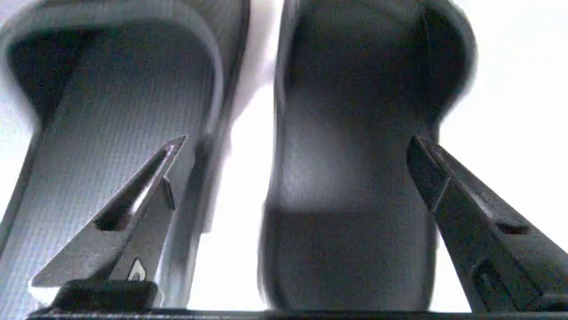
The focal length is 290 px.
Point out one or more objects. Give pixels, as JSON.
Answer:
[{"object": "black slippers", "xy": [355, 132]}]

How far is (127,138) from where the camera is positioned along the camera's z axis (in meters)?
0.166

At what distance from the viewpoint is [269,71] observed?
21.3 centimetres
